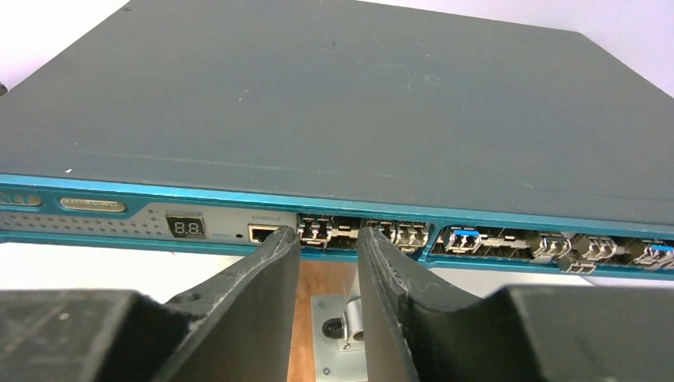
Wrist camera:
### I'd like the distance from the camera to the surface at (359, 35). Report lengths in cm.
28.6 centimetres

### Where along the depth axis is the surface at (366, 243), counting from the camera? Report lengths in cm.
12.5 centimetres

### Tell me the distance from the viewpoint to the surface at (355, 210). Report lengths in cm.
14.6 centimetres

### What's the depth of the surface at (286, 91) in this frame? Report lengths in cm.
20.6 centimetres

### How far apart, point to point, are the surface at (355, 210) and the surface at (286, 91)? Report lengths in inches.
3.8 inches

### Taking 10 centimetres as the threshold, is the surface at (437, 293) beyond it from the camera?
no

